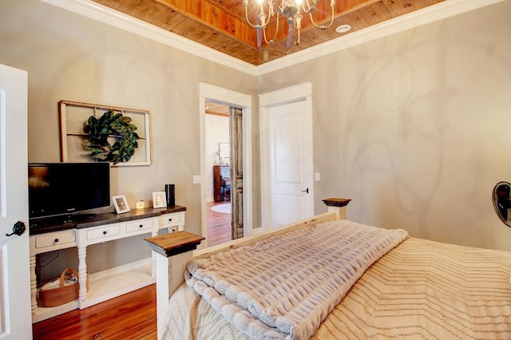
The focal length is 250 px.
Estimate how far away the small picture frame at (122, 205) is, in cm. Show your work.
Endpoints: (118, 195), (124, 213)
Physical size: about 19.6 cm
Size in the image = sqrt((124 - 118)^2 + (213 - 195)^2) = 19 px
Distance = focal length * physical size / size in the image = 250 * 19.6 / 19 = 257.9 cm
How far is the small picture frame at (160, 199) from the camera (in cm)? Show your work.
Endpoints: (159, 191), (159, 208)
Physical size: about 19.0 cm
Size in the image = 208 - 191 = 17 px
Distance = focal length * physical size / size in the image = 250 * 19.0 / 17 = 279.4 cm
